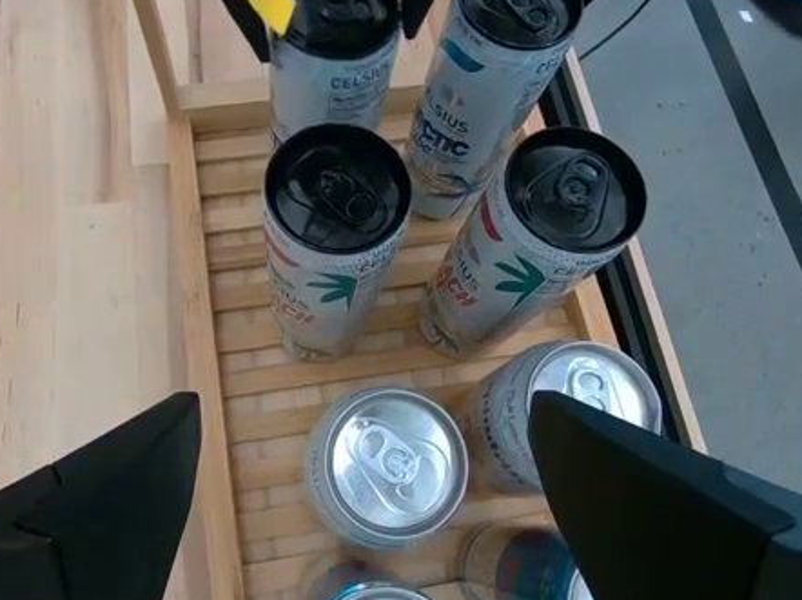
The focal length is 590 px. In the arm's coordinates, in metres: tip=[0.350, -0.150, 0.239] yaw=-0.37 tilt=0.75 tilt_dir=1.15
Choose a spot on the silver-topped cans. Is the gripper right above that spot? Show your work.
Silver-topped cans: pixel (387, 463)
Where the gripper would land: (328, 484)
Offset right in the image ~ 0.023 m
Offset up in the image ~ 0.008 m
Image right, in the arm's axes = (cos(yaw), sin(yaw)) = (cos(-0.37), sin(-0.37)) = (0.932, -0.362)
Image up, in the arm's axes = (-sin(yaw), cos(yaw)) = (0.362, 0.932)
Move = offset right * image right + offset up * image up = 0.023 * (0.932, -0.362) + 0.008 * (0.362, 0.932) = (0.024, -0.001) m
Goal = tip + move = (0.350, -0.150) + (0.024, -0.001) = (0.374, -0.151) m
Distance to move = sqrt(0.024**2 + (-0.001)**2) = 0.024 m
Lined up (within 0.02 m)? 0.024 >= 0.02, so no
